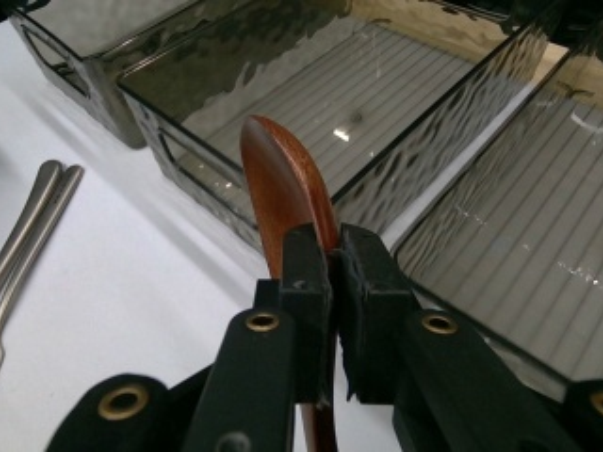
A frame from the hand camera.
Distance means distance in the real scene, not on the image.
**How far apart, point to point, are the point at (x=402, y=127) and the point at (x=598, y=49)?**
about 137 millimeters

**Of the two, the point at (x=554, y=226) and the point at (x=402, y=127), which one is farther back?**
the point at (x=402, y=127)

**How far is the point at (x=541, y=215) from me, looking through this camera?**
about 246 millimeters

